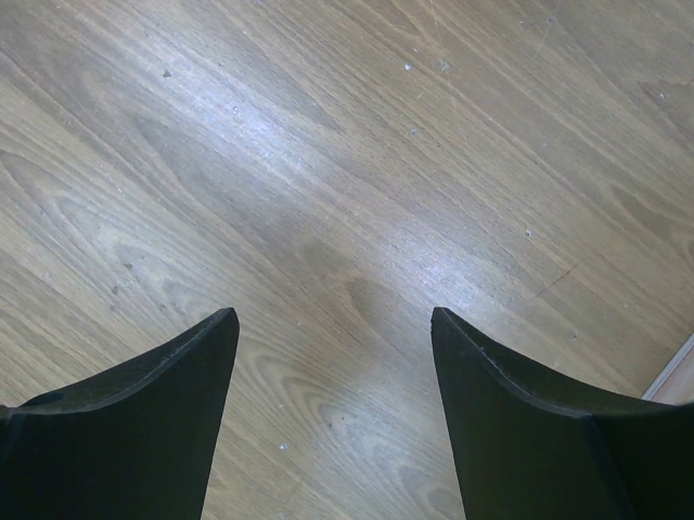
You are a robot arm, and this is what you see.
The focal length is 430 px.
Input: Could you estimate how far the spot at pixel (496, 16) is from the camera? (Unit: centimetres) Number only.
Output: 24.7
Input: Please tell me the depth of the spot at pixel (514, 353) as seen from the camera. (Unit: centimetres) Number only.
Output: 10.0
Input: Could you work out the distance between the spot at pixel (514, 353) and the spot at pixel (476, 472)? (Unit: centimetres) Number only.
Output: 2.9
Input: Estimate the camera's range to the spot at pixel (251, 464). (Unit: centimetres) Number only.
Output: 25.4
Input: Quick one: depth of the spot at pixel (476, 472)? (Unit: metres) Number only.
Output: 0.098
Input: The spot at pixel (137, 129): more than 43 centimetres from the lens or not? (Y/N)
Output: N
